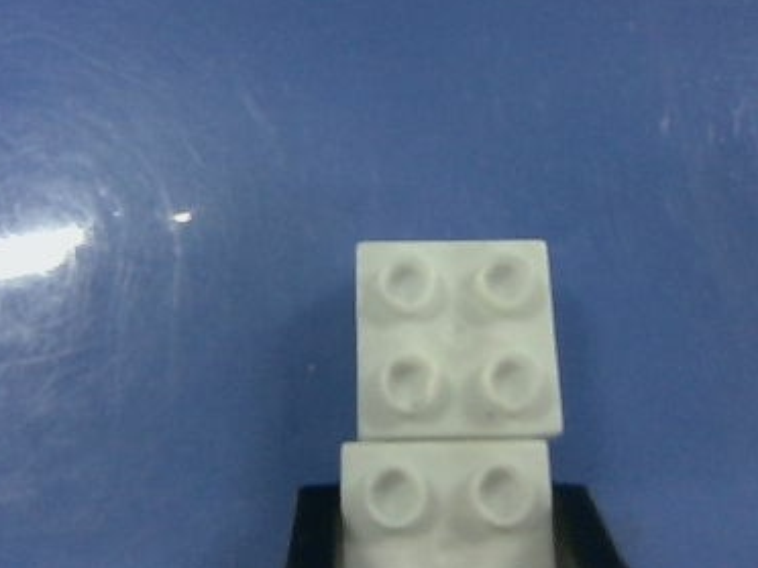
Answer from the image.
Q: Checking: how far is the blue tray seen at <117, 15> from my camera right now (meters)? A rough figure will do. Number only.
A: 0.20
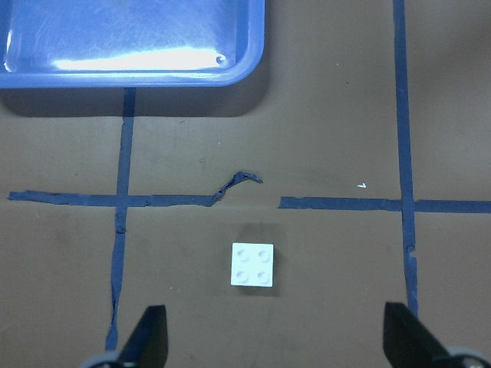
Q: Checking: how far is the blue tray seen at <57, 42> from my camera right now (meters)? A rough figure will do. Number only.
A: 0.33
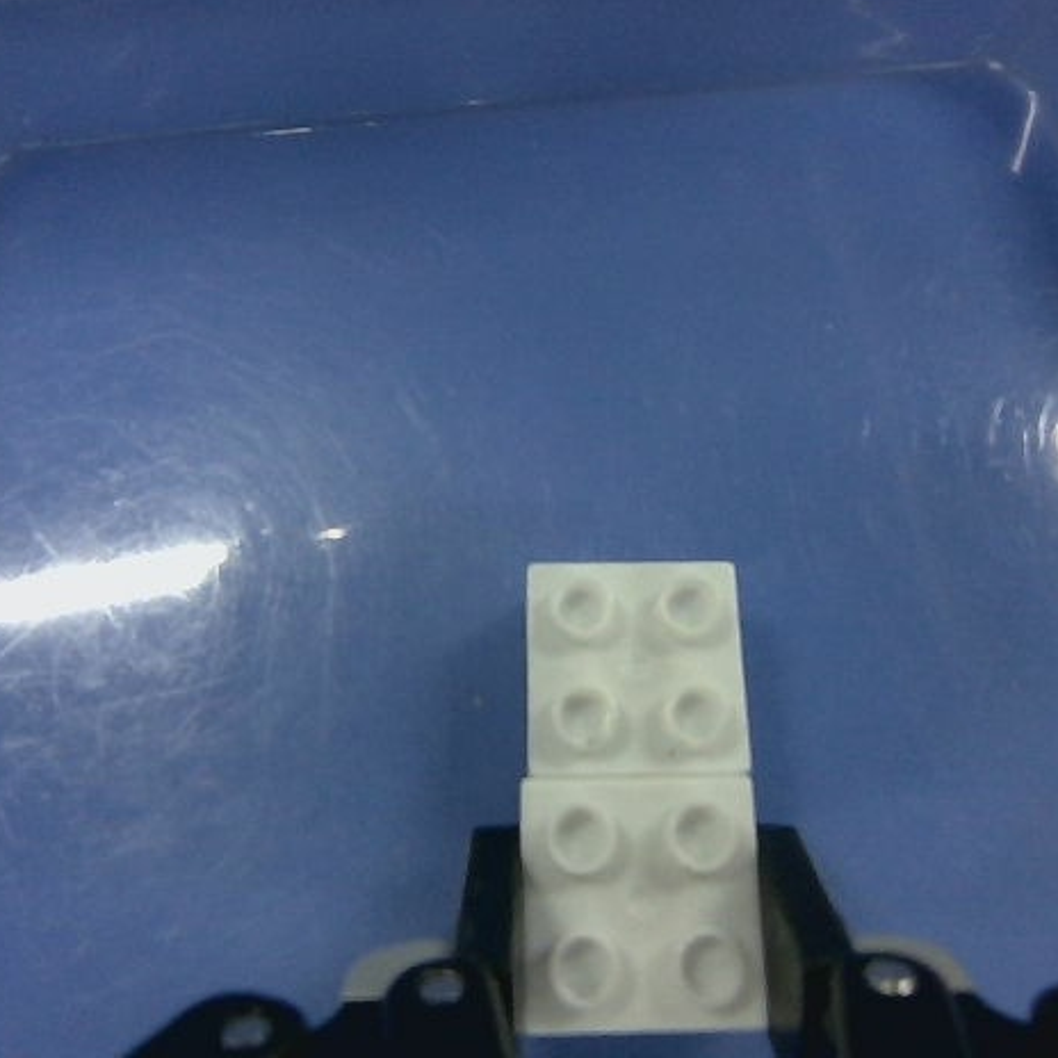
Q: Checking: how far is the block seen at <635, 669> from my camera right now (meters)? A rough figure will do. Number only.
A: 0.15
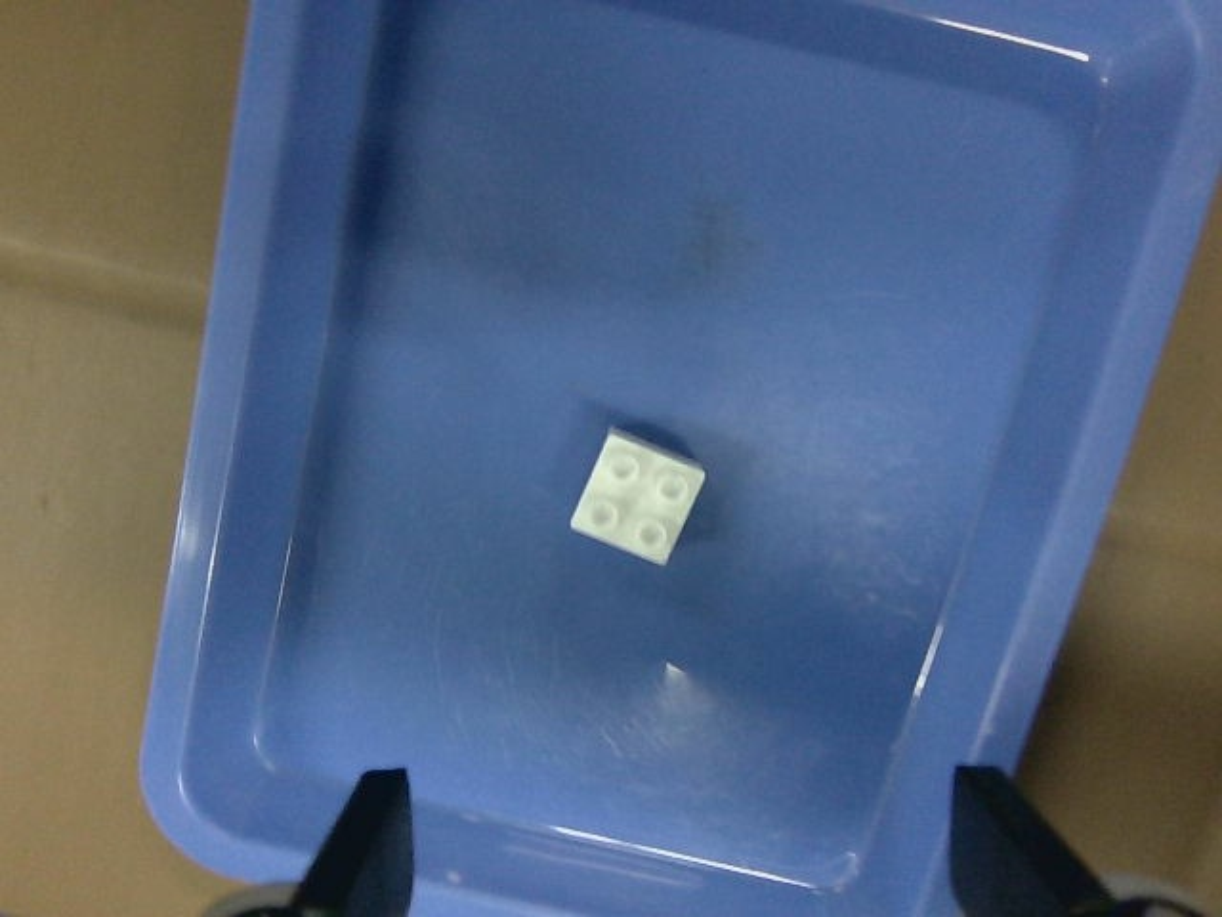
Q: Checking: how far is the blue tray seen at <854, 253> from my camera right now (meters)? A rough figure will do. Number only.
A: 0.28
